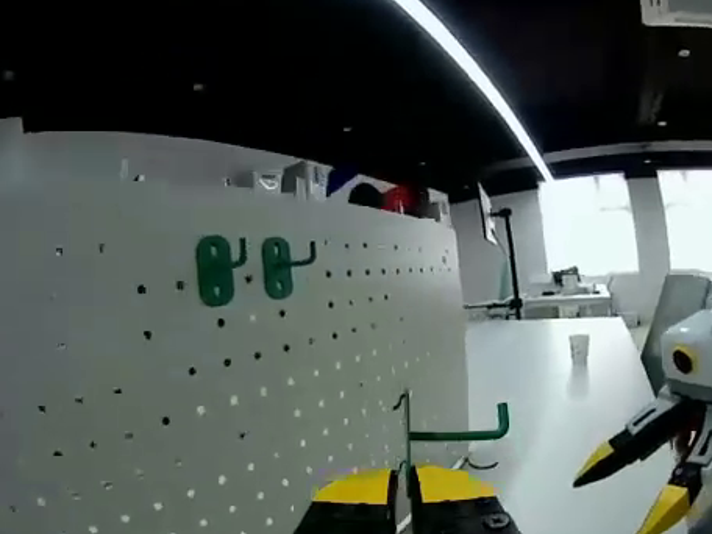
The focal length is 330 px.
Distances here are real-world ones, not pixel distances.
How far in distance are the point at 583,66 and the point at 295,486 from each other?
12.486ft

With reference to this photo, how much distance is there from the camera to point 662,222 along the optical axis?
3556mm

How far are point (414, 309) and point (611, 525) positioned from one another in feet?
1.203

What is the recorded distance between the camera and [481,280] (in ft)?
16.590

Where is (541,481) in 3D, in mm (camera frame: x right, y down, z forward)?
(255, 297, 336)

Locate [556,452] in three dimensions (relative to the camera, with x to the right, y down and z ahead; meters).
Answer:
(0.323, 0.295, 0.402)

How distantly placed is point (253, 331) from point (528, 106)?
4150mm

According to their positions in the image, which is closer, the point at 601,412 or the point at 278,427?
the point at 278,427

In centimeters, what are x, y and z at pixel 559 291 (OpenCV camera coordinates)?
(240.2, 22.6, 338.2)

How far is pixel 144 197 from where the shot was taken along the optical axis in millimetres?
168

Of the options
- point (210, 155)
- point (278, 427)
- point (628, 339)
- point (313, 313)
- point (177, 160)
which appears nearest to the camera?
point (278, 427)

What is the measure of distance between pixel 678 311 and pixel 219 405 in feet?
3.883

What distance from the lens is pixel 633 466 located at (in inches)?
11.25

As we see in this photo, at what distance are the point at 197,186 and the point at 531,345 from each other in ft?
4.214

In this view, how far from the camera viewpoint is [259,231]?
0.762 feet

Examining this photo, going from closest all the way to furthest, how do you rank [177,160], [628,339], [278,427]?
[278,427]
[628,339]
[177,160]

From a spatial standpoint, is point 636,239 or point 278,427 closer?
point 278,427

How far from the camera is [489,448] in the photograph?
1.538 feet

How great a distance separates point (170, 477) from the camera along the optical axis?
0.493 ft

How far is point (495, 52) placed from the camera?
235.5 centimetres

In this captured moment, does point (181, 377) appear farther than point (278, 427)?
No

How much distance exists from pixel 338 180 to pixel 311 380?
3.707m

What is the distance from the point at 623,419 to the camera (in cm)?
42.7
